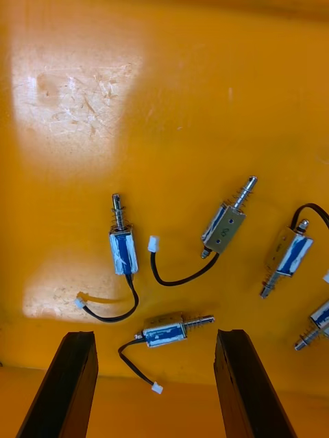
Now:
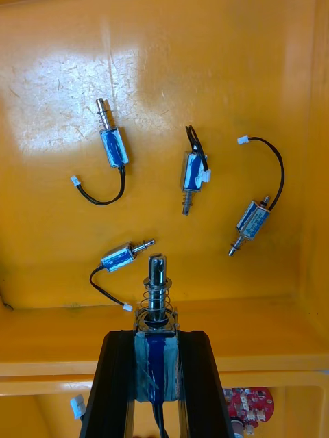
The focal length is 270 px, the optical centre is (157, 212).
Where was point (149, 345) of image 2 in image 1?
moved
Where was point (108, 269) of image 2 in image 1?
[149, 343]
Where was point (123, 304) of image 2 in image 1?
[152, 383]
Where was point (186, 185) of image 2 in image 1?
[279, 268]
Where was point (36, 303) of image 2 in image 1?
[36, 363]
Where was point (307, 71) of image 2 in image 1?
out of view
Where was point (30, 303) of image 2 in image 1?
[28, 362]
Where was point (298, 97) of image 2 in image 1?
out of view
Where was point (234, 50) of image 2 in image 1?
out of view
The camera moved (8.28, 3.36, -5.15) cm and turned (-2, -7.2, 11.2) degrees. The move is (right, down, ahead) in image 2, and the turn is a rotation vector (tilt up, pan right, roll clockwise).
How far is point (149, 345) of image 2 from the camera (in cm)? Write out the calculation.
Match in image 1: it moved, so can't triangulate
Depth by eye ≈ 9.0 cm
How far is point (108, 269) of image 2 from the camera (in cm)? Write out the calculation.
Match in image 1: (149, 343)
Lens distortion: small
Corrected for the turn = (149, 343) rotated by (2, 7.2, -11.2) degrees = (207, 329)
Disparity in x = 207 - 108 = 99 px
Pixels from centre = 207 - 157 = 50 px
Depth = (focal length · move right - pixels from centre · move ahead) / disparity = (270 · 8.28 - 50 · (-5.15)) / 99 = (2235.6 - (-257.5)) / 99 = 2493.1 / 99 = 25.2 cm
